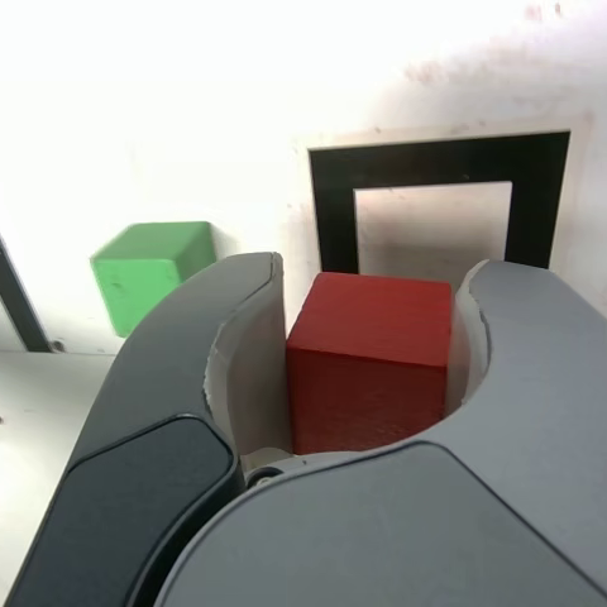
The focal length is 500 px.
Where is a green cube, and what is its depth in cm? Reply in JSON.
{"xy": [151, 258], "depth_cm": 20.1}
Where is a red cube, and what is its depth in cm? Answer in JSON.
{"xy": [378, 405], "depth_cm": 12.1}
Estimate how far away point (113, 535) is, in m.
0.060
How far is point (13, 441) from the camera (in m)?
0.360
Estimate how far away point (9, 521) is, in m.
0.428
